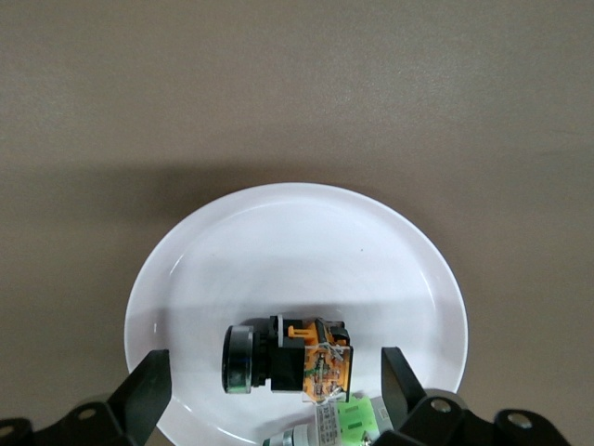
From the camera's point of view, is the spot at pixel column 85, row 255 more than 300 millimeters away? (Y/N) N
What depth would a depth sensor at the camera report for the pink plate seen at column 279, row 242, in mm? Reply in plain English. The camera is 195 millimeters from the pink plate seen at column 279, row 242.
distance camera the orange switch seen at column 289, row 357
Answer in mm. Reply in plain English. The camera is 178 millimeters from the orange switch seen at column 289, row 357.
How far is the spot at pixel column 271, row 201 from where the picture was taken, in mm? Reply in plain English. Close to 187 millimeters.
